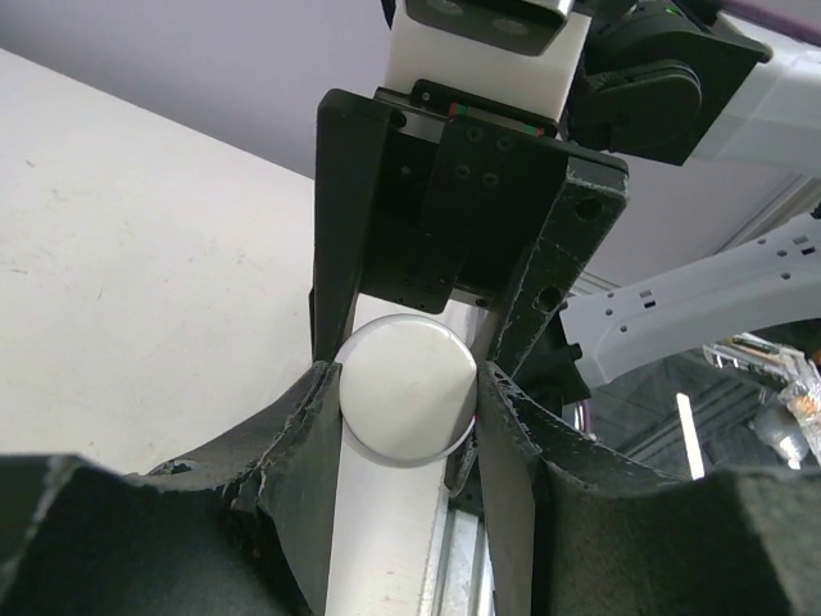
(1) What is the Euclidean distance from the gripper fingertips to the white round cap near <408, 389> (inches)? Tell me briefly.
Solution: Roughly 0.4 inches.
